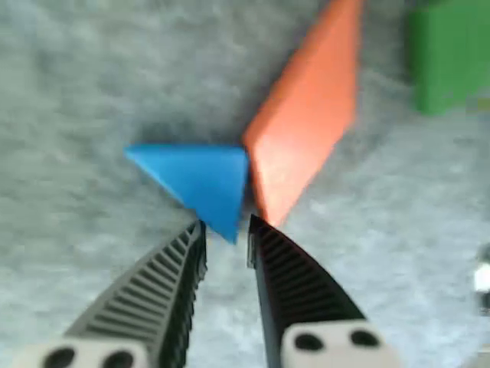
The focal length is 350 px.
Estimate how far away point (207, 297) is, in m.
0.147
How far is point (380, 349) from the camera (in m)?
0.070
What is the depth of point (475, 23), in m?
0.115
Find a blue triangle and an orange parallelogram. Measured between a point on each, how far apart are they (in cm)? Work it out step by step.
Blue triangle: at (200, 177), depth: about 10.8 cm
Orange parallelogram: at (306, 131), depth: about 11.6 cm
Difference in the image plane: about 3.8 cm
Depth difference = 11.6 - 10.8 = 0.8 cm
Straight-line distance = sqrt(difference in the image plane^2 + depth difference^2) = sqrt(3.8^2 + 0.8^2) = 3.9 cm
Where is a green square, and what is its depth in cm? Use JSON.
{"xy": [447, 57], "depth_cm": 11.8}
